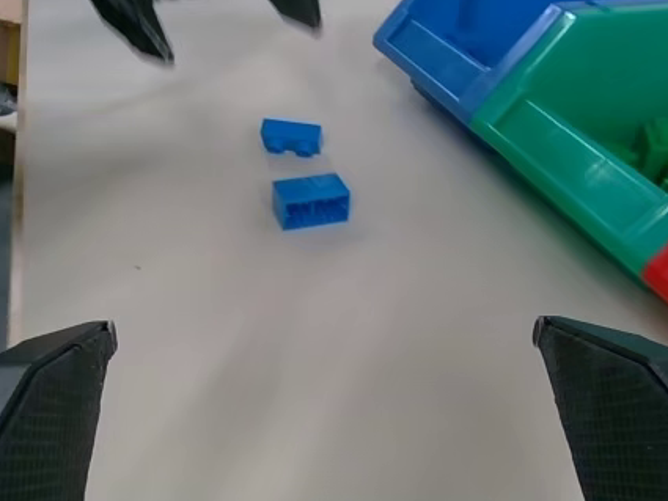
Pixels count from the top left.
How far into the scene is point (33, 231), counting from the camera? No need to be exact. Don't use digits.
twenty-six centimetres
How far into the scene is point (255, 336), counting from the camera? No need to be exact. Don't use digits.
twenty-two centimetres
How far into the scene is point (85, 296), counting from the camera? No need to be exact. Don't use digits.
twenty-three centimetres
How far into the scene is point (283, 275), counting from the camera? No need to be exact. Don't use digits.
twenty-five centimetres
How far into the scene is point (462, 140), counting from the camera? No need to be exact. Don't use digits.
thirty-four centimetres
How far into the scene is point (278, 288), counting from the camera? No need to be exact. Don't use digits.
twenty-four centimetres
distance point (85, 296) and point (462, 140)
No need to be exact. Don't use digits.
twenty-one centimetres
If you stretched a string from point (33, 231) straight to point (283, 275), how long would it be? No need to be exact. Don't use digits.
eleven centimetres
